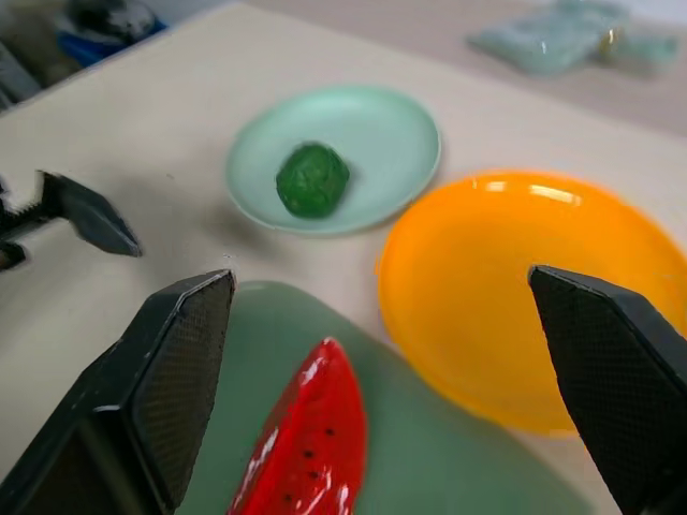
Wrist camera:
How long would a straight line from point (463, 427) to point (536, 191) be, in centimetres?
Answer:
Approximately 18.7 cm.
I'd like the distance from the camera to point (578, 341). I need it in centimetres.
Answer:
Approximately 8.1 cm.
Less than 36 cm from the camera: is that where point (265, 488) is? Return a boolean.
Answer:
True
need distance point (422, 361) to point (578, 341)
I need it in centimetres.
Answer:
Approximately 18.7 cm.
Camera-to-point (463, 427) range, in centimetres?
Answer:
Approximately 24.5 cm.
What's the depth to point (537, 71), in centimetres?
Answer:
Approximately 43.6 cm.
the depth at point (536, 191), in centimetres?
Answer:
Approximately 32.4 cm.
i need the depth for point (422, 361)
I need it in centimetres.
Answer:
Approximately 26.2 cm.
